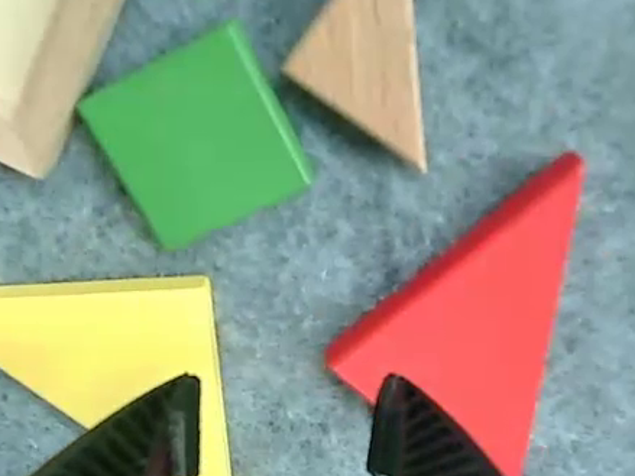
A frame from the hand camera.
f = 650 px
Prompt: To widen the gap between the red triangle seen at (475, 317) and the yellow triangle seen at (106, 337) by moving only the red triangle seen at (475, 317), should it be shoved right or left in the image?
Response: right

Prompt: Where should a highlight box go to cover the green square, left or right?
Response: left

Prompt: Moving your eyes downward from the top of the picture, which do you hit first: the plain wooden triangle seen at (373, 47) or the green square?
Response: the plain wooden triangle

Prompt: If the green square is handed over to where the red triangle seen at (475, 317) sits, which way does it travel in the image, left or right?
Response: right

Prompt: Suppose the frame were flipped horizontally; would the yellow triangle seen at (106, 337) then be leftward of the plain wooden triangle seen at (373, 47)?
Response: no

